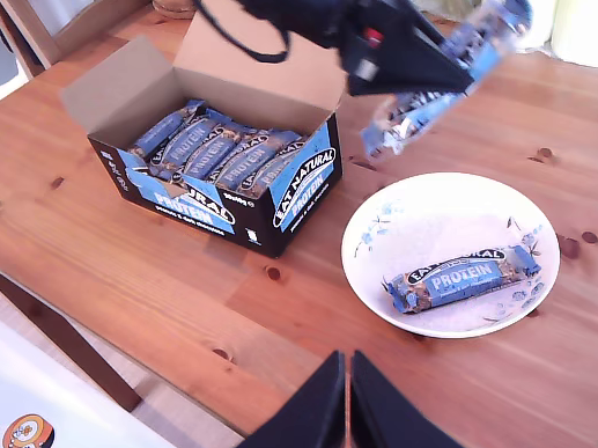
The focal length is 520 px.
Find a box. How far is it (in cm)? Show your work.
Position in the image: (124, 95)
Edge pixels: (88, 72), (341, 167)
Size in pixels = √((341 - 88)² + (167 - 72)²) = 270 px
True size ≈ 29.6 cm
Depth = focal length · true size / size in pixels = 520 · 29.6 / 270 = 57.0 cm
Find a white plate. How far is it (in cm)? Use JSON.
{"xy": [429, 219], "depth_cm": 53.9}
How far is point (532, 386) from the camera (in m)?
0.425
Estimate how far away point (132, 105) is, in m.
0.601
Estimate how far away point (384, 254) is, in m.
0.517
